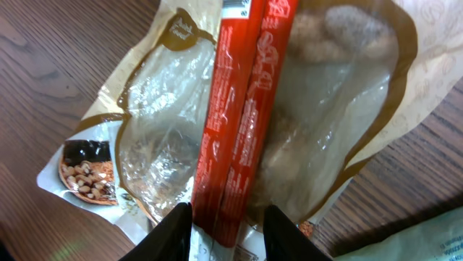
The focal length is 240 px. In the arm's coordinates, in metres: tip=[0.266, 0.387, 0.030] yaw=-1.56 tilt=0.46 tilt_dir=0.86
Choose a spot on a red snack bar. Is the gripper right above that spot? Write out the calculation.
Red snack bar: at (239, 109)
Spot straight below the gripper: (228, 215)
Error right in the image ≈ 0.005 m
Error up in the image ≈ 0.044 m
Image right, in the arm's axes = (cos(yaw), sin(yaw)) = (cos(-1.56), sin(-1.56)) = (0.011, -1.000)
Image up, in the arm's axes = (-sin(yaw), cos(yaw)) = (1.000, 0.011)
Move = error right · image right + error up · image up = 0.005 · (0.011, -1.000) + 0.044 · (1.000, 0.011) = (0.044, -0.005) m
Target = tip + move = (0.266, 0.387) + (0.044, -0.005) = (0.310, 0.382) m
Distance to move = √(0.044² + (-0.005)²) = 0.044 m
Lined up (within 0.02 m)? 0.044 ≥ 0.02, so no
